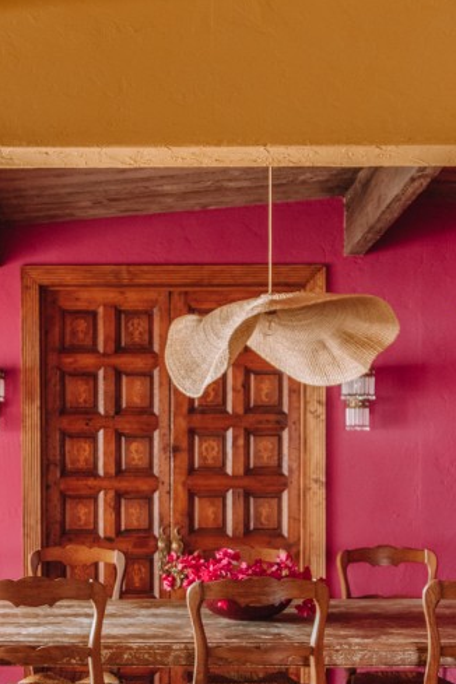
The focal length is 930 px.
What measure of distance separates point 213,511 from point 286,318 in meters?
2.23

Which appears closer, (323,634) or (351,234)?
(323,634)

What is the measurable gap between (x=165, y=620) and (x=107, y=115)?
80.6 inches

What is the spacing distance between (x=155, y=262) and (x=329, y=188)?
1026 millimetres

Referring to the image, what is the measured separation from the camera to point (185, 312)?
5.29 metres

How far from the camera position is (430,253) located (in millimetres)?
5400

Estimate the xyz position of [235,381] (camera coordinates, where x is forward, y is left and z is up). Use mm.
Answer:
(5320, -42, -230)

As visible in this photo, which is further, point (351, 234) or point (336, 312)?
point (351, 234)

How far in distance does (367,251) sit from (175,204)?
108cm

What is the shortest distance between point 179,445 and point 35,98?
127 inches

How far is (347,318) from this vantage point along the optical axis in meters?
3.23

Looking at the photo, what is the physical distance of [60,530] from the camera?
17.0 feet

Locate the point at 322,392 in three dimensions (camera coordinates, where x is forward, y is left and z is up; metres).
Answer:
(5.26, -0.52, -0.29)

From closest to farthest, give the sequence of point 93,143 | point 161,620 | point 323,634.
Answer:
point 93,143 < point 323,634 < point 161,620

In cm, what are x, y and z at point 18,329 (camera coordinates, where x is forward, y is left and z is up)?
(522, 117, 7)

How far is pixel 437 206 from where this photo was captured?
544 centimetres

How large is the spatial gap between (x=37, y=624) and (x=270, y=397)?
228 centimetres

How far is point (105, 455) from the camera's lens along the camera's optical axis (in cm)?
521

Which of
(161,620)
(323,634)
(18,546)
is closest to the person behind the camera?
(323,634)

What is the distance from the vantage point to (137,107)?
2266mm

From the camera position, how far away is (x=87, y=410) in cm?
526

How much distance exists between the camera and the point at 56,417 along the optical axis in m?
5.22

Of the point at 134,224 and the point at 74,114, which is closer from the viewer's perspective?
the point at 74,114
